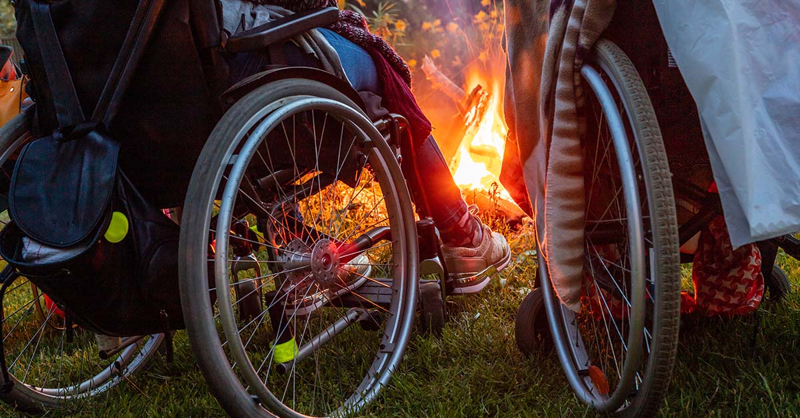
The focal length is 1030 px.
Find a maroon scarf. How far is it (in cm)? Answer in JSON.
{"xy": [385, 72], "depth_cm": 210.0}
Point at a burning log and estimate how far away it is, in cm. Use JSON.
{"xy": [464, 106], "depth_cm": 332.9}
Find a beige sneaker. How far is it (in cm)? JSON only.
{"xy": [476, 262], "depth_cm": 237.3}
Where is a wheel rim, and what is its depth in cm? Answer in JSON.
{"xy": [608, 271], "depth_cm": 183.5}
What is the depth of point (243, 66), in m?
1.842
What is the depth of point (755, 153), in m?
1.532
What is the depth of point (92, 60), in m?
1.772
